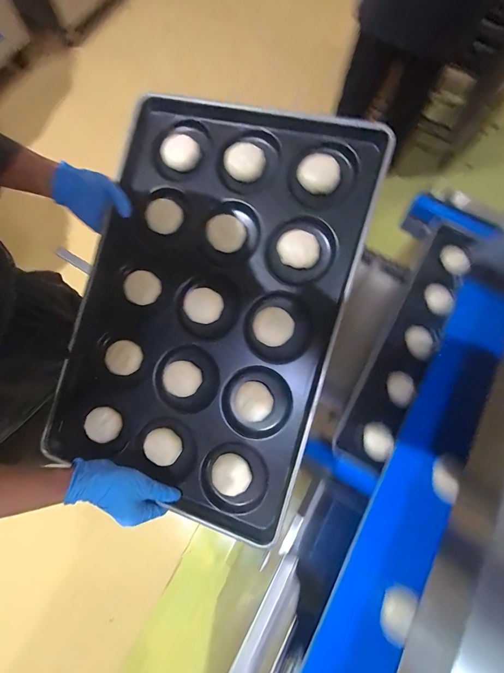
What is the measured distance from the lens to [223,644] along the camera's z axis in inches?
46.97

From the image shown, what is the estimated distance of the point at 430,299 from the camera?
27.46 inches

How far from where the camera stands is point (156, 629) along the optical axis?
125.6 cm

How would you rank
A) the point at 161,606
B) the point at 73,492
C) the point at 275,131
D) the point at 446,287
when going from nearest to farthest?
1. the point at 73,492
2. the point at 275,131
3. the point at 446,287
4. the point at 161,606

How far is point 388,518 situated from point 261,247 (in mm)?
614

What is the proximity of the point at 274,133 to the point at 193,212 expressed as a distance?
171mm

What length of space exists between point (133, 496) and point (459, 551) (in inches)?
40.08

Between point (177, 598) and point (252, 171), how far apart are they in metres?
1.671

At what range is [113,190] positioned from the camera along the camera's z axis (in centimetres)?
46.6

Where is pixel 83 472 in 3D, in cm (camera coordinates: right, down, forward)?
(-22.7, 18.3, 41.2)

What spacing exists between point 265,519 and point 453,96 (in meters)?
2.415

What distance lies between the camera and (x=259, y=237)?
1.528 feet

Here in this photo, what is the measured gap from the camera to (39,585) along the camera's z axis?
1255mm

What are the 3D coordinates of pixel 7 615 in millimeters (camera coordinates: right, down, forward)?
(-936, 1067, 1168)

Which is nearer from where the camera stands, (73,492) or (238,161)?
(73,492)

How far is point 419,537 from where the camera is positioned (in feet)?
1.929

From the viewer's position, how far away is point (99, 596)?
4.291 ft

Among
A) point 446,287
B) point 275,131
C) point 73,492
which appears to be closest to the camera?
point 73,492

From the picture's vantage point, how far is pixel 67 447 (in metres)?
0.527

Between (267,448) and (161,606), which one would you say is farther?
(161,606)

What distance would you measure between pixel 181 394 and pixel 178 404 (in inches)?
0.61

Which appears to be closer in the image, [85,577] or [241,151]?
[241,151]

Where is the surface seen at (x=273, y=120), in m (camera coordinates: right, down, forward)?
(0.032, -0.329, 0.466)
